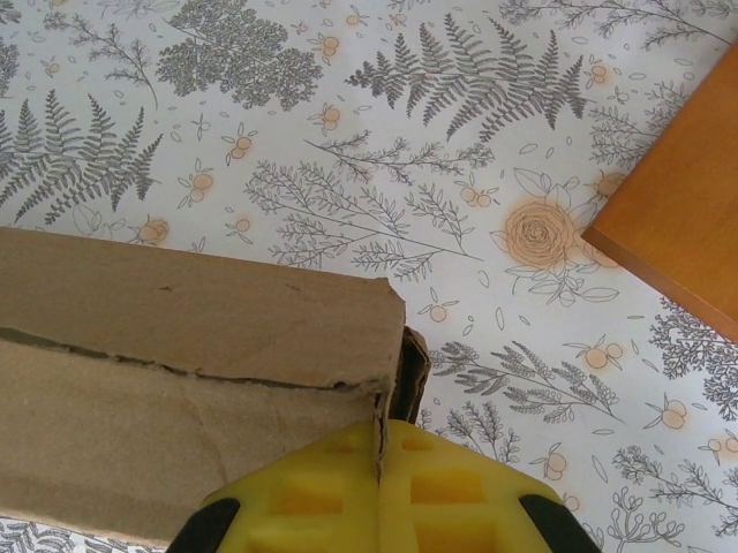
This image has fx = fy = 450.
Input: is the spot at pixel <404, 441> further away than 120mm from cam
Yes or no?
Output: no
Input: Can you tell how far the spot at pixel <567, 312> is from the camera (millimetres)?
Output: 254mm
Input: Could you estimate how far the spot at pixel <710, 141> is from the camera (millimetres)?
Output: 257mm
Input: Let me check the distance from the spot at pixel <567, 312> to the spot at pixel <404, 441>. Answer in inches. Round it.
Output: 8in
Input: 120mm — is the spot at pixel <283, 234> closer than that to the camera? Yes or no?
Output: no
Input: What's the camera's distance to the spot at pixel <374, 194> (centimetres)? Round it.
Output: 28cm
